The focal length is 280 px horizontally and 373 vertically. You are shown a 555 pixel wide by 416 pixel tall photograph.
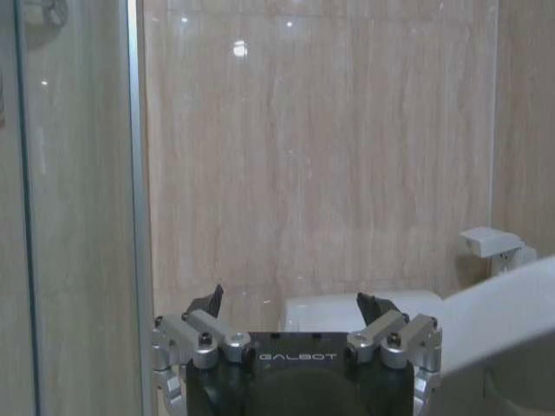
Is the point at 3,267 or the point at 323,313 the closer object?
the point at 323,313

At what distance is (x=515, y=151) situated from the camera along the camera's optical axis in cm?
79.9

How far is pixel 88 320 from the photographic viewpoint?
0.747 meters

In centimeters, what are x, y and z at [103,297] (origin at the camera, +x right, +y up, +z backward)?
(-47.8, -17.4, -75.6)

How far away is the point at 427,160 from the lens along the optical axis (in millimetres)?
856

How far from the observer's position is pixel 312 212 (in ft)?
2.750

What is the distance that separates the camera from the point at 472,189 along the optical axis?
34.27 inches

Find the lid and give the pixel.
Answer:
(503, 313)

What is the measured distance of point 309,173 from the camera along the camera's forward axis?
2.726ft

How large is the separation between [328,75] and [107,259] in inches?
28.85

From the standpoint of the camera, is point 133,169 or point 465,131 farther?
point 465,131

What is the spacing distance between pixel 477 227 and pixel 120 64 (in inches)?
44.08

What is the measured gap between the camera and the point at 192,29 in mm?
801

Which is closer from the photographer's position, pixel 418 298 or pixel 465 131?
pixel 418 298

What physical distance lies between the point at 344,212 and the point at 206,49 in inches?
21.17

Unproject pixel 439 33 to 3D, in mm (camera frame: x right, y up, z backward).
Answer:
(482, 408, -844)

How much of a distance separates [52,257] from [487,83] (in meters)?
1.331

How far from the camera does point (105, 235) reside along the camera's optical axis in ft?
2.518
